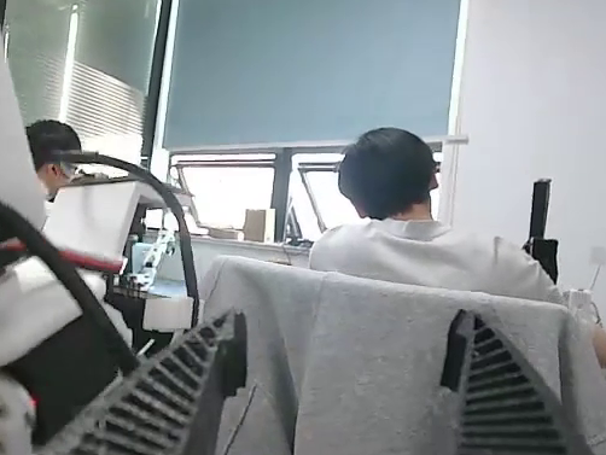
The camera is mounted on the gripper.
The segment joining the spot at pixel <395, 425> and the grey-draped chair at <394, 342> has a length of 0.07 m.
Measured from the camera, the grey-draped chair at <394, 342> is 0.53 m away.
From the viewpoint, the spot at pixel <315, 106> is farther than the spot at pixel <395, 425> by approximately 1.95 m.
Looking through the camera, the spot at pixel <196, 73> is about 2.93 m away.
